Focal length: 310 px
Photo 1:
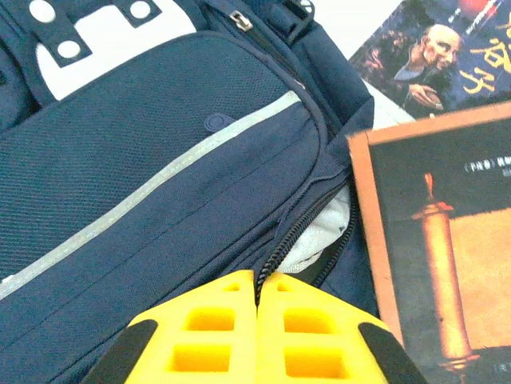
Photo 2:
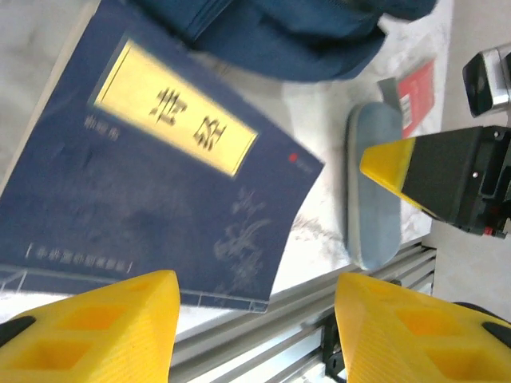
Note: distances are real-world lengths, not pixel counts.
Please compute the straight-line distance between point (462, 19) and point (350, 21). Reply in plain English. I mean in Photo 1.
~11.5 cm
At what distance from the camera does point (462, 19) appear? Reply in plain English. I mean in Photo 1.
The camera is 32.3 cm from point (462, 19).
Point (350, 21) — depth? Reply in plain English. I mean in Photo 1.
I'd say 32.4 cm.
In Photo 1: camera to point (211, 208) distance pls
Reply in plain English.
Close to 16.7 cm.
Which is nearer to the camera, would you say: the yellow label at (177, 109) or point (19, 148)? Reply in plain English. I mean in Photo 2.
Point (19, 148) is nearer.
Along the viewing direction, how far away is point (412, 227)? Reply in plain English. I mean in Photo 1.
I'd estimate 13.4 cm.
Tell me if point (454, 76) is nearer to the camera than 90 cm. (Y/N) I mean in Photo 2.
Y
